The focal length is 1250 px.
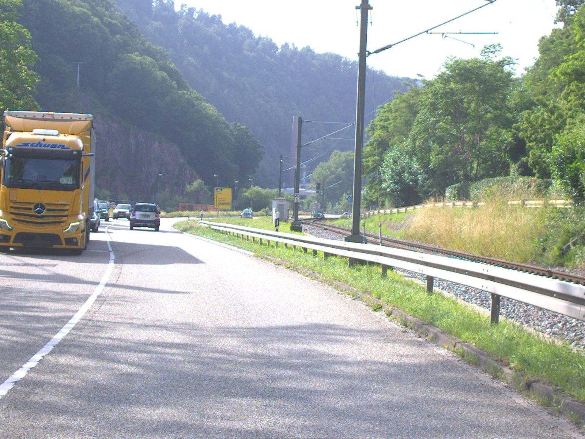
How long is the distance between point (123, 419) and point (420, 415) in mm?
2180

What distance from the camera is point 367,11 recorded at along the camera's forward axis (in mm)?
34807

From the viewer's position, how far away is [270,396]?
10.00 m

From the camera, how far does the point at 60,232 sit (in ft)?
116

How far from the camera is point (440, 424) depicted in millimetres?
8928

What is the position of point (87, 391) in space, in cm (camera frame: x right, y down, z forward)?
(-167, 139, 1021)

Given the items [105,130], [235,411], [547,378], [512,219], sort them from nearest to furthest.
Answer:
1. [235,411]
2. [547,378]
3. [105,130]
4. [512,219]

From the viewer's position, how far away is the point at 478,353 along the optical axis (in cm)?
1254

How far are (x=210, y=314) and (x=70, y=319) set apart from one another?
211 cm

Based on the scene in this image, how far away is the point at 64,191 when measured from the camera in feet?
116

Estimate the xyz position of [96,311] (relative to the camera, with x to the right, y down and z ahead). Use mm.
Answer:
(-2753, 1278, 17590)

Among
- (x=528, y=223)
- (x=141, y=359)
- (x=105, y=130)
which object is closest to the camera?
(x=141, y=359)

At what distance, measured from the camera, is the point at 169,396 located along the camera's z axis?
10.0m

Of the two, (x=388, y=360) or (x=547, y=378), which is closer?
(x=547, y=378)

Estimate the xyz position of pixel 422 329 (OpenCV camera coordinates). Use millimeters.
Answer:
(1609, 1344, 15477)

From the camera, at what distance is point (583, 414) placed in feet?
29.0

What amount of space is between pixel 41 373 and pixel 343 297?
10011 mm

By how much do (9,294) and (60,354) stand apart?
771 centimetres

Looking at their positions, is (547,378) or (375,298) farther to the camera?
(375,298)

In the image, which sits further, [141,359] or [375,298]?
[375,298]

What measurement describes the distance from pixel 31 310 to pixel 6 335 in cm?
311

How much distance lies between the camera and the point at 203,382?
10845 millimetres

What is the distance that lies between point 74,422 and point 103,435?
0.49 meters
